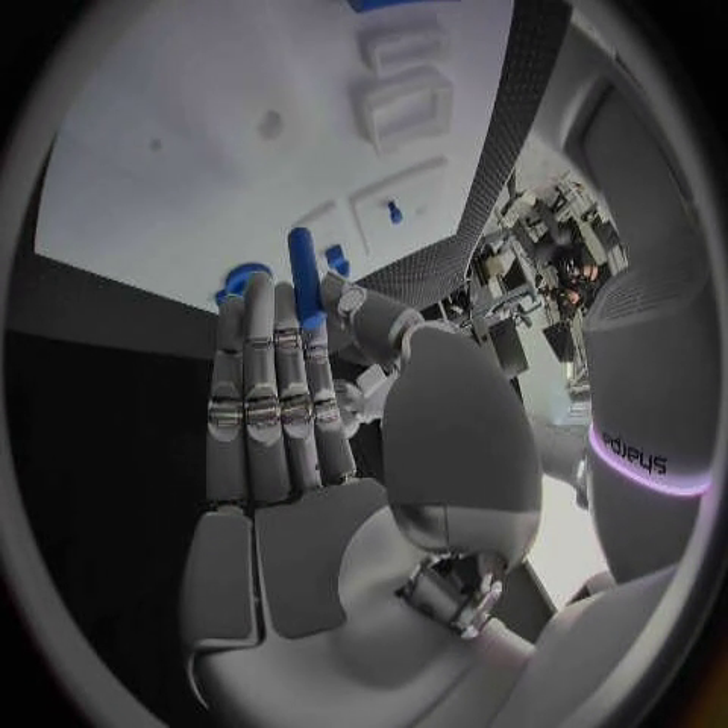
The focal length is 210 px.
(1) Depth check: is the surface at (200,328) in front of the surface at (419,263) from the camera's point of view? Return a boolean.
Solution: true
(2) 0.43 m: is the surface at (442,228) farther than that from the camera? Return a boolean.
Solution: false
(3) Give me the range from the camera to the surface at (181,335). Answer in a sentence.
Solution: Along the camera's viewing axis, the surface at (181,335) is 0.247 m out.
